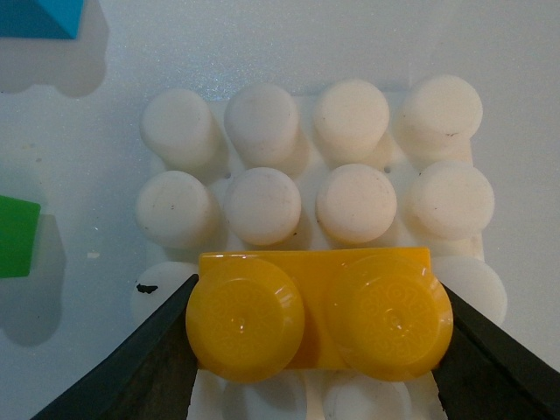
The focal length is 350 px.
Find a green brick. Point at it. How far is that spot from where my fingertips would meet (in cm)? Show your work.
Where the fingertips would meet: pixel (309, 288), depth: about 10.2 cm
Green brick: pixel (17, 236), depth: about 13.8 cm
Forward = object depth - fingertip depth = 13.8 - 10.2 = 3.6 cm
Right of the fingertips: about -11.3 cm
Down from the fingertips: about -1.3 cm
Total distance = sqrt(forward^2 + right^2 + down^2) = sqrt(3.6^2 + (-11.3)^2 + (-1.3)^2) = 11.9 cm
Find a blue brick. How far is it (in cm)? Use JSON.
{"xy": [40, 17], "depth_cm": 14.7}
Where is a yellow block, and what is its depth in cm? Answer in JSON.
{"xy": [319, 319], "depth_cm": 8.6}
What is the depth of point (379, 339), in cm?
7.0
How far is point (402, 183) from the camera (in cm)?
12.3
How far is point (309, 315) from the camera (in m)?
0.086
